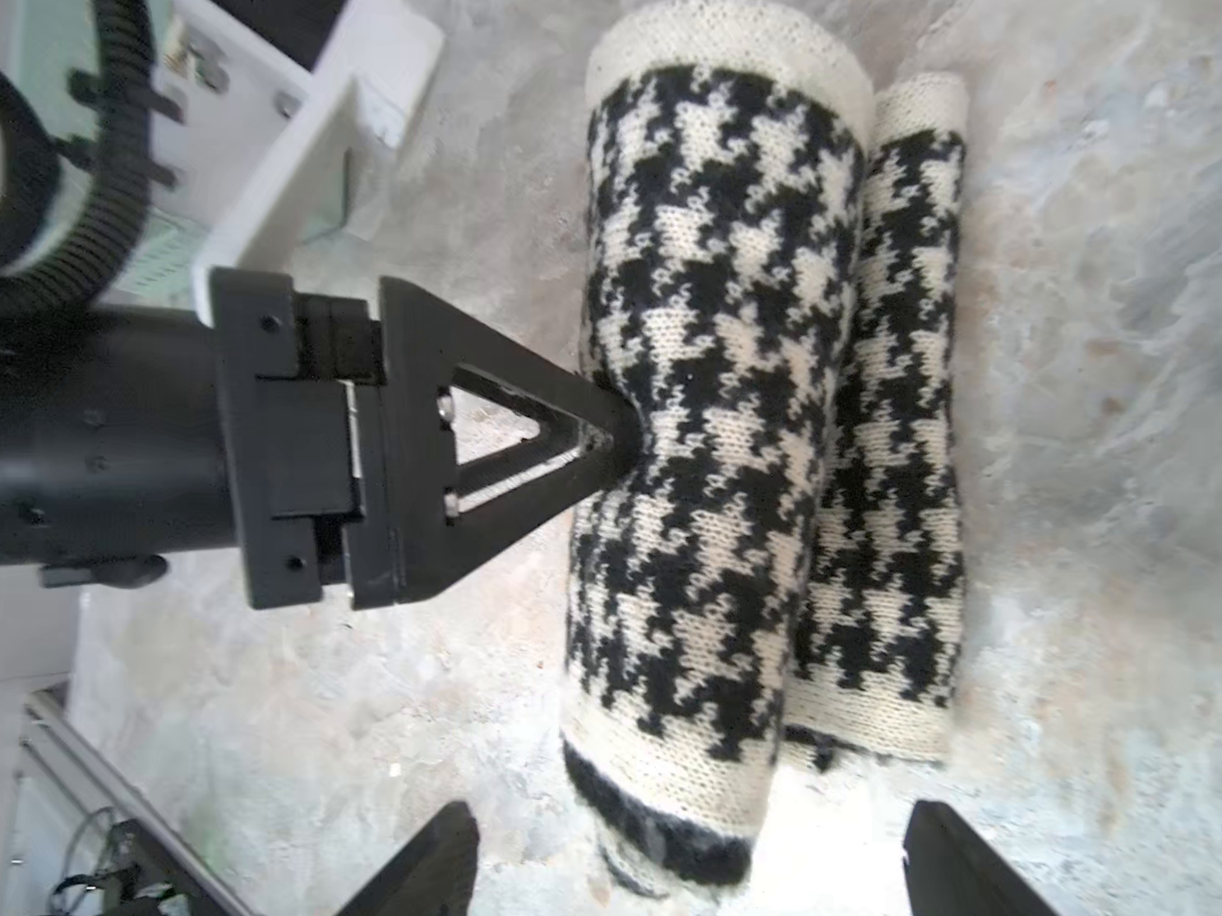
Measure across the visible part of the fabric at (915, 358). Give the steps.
Real size ~ 21.9 cm
Opposite edges: (862, 748), (954, 77)
Size in the image = sqrt((954 - 862)**2 + (748 - 77)**2) = 677 px
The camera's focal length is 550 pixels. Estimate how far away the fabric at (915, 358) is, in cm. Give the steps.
Distance = focal length * real size / size in the image = 550 * 21.9 / 677 = 17.8 cm
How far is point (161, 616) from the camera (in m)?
0.437
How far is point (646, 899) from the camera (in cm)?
23.3
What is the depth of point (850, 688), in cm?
19.0
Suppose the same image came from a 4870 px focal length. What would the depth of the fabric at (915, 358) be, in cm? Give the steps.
Distance = focal length * real size / size in the image = 4870 * 21.9 / 677 = 157.5 cm
